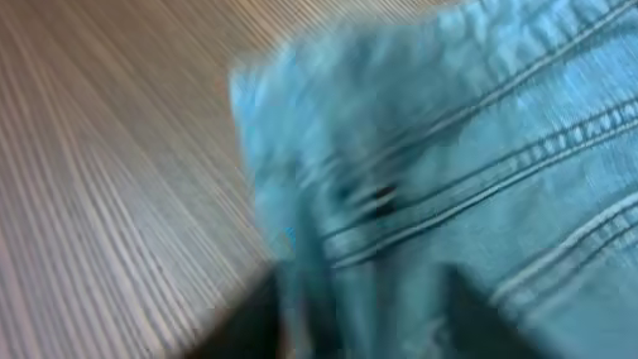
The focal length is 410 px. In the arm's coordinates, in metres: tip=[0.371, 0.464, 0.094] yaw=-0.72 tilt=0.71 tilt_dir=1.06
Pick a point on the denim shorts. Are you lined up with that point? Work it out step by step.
Denim shorts: pixel (512, 142)
Going straight down, the gripper lands at: (412, 261)
Error right in the picture ~ 0.048 m
Error up in the picture ~ 0.054 m
Picture right, in the arm's axes = (cos(yaw), sin(yaw)) = (cos(-0.72), sin(-0.72)) = (0.752, -0.659)
Picture up, in the arm's axes = (-sin(yaw), cos(yaw)) = (0.659, 0.752)
Move = error right * picture right + error up * picture up = 0.048 * (0.752, -0.659) + 0.054 * (0.659, 0.752) = (0.072, 0.009) m
Target = tip + move = (0.371, 0.464) + (0.072, 0.009) = (0.443, 0.473) m
Distance to move = sqrt(0.072**2 + 0.009**2) = 0.073 m
Lined up (within 0.02 m)? 0.073 >= 0.02, so no
